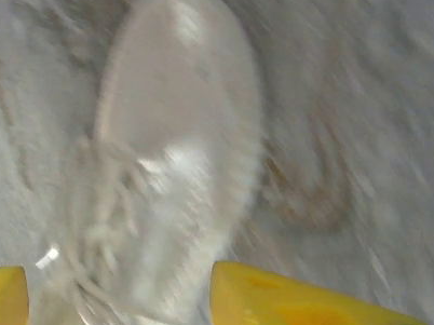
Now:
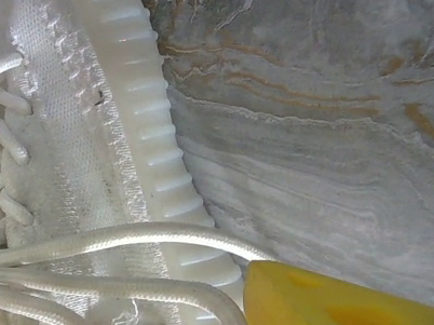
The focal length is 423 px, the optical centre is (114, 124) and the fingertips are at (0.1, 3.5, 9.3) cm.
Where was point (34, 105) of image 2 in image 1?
[150, 195]
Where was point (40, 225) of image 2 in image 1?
[120, 279]
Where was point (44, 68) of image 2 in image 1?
[173, 181]
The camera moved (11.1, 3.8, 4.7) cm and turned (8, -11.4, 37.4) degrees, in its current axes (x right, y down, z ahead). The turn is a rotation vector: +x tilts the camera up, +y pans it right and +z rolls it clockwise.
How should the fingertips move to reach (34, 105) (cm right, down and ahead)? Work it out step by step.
Match in image 1: (150, 195)
Lens distortion: small
Without the rotation = (150, 195) rotated by (-8, 11.4, -37.4) degrees = (293, 191)
Disparity in x = 293 - 34 = 259 px
Pixels from centre = 293 - 114 = 179 px
Depth = (focal length × move right - pixels from centre × move ahead) / disparity = (423 × 11.1 - 179 × 4.7) / 259 = (4695.3 - 841.3) / 259 = 3854 / 259 = 14.9 cm
Right of the camera = (x - centre x) × depth / focal length = (34 - 114) × 14.9 / 423 = -2.8 cm
Down from the camera = (y - centre y) × depth / focal length = (105 - 124) × 14.9 / 423 = -0.7 cm
Offset = (right, down, depth) - fingertips = (-2.8, -0.7, 14.9) - (0.1, 3.5, 9.3) = (-2.9, -4.2, 5.6) cm
Between the fingers? no
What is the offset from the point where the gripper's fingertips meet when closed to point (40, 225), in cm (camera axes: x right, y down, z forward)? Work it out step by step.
Match in image 1: (120, 279)
Lens distortion: small
Without the rotation = (120, 279) rotated by (-8, 11.4, -37.4) degrees = (327, 286)
Disparity in x = 327 - 40 = 287 px
Pixels from centre = 327 - 114 = 213 px
Depth = (focal length × move right - pixels from centre × move ahead) / disparity = (423 × 11.1 - 213 × 4.7) / 287 = (4695.3 - 1001.1) / 287 = 3694.2 / 287 = 12.9 cm
Right of the camera = (x - centre x) × depth / focal length = (40 - 114) × 12.9 / 423 = -2.3 cm
Down from the camera = (y - centre y) × depth / focal length = (225 - 124) × 12.9 / 423 = 3.1 cm
Offset = (right, down, depth) - fingertips = (-2.3, 3.1, 12.9) - (0.1, 3.5, 9.3) = (-2.4, -0.4, 3.6) cm
Between the fingers? no
